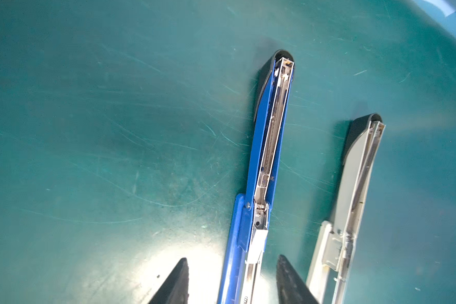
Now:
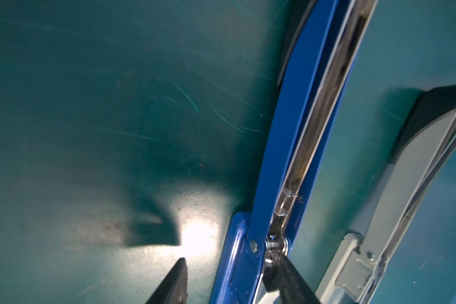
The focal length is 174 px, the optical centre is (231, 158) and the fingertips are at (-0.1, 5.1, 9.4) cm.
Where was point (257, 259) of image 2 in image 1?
[250, 212]
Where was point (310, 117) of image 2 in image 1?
[269, 132]
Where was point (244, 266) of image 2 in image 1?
[244, 223]
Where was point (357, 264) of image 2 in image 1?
[333, 242]
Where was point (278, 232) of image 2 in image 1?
[261, 198]
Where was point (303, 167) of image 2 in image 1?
[271, 158]
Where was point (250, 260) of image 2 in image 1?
[246, 217]
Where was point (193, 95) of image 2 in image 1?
[213, 128]
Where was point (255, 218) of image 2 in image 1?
[248, 192]
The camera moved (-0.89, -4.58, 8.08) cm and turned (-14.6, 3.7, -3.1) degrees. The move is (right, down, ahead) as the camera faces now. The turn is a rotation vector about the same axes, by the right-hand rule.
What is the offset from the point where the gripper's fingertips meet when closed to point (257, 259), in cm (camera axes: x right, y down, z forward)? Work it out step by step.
Same point in image 1: (250, 212)
Lens distortion: small
With the camera's turn undone = (250, 212) rotated by (14.6, -3.7, 3.1) degrees = (236, 166)
Disparity in y = 166 − 259 = -93 px
Pixels from centre = 166 − 158 = 8 px
Depth = (focal length × move down − pixels from centre × move ahead) ÷ disparity = (174 × (-4.58) − 8 × 8.08) ÷ (-93) = (-796.92 − 64.64) ÷ (-93) = -861.56 ÷ (-93) = 9.3 cm
Right of the camera ≈ 1.4 cm
Down from the camera ≈ 5.0 cm
From the fingertips = (right, down, depth) − fingertips = (1.4, 5.0, 9.3) − (-0.1, 5.1, 9.4) = (1.5, -0.1, -0.1) cm
Would closing now pinch that exact spot? yes
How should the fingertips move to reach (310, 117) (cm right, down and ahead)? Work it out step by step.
Same point in image 1: (269, 132)
Lens distortion: small
With the camera's turn undone = (269, 132) rotated by (14.6, -3.7, 3.1) degrees = (262, 86)
Disparity in x = 262 − 310 = -48 px
Pixels from centre = 262 − 231 = 31 px
Depth = (focal length × move right − pixels from centre × move ahead) ÷ disparity = (174 × (-0.89) − 31 × 8.08) ÷ (-48) = (-154.86 − 250.48) ÷ (-48) = -405.34 ÷ (-48) = 8.4 cm
Right of the camera = (x − centre x) × depth ÷ focal length = (310 − 231) × 8.4 ÷ 174 = 3.8 cm
Down from the camera = (y − centre y) × depth ÷ focal length = (117 − 158) × 8.4 ÷ 174 = -2.0 cm
From the fingertips = (right, down, depth) − fingertips = (3.8, -2.0, 8.4) − (-0.1, 5.1, 9.4) = (3.9, -7.1, -1.0) cm
Would closing now pinch that exact spot? no
